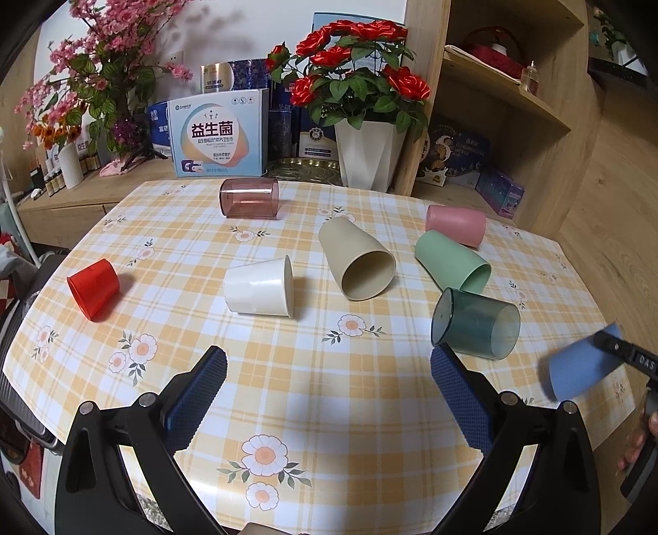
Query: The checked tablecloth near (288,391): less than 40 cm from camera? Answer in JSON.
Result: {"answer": true}
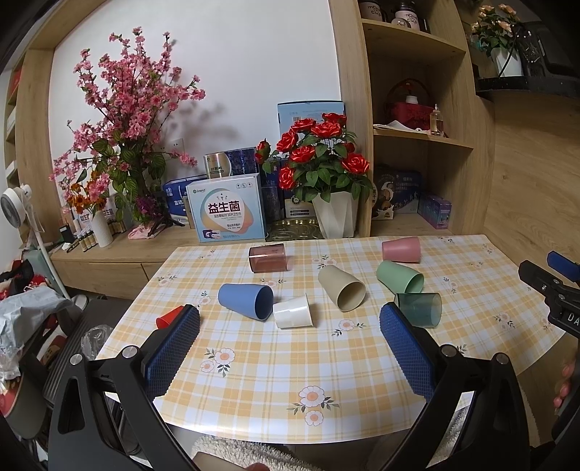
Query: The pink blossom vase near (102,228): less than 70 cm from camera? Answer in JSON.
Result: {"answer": false}
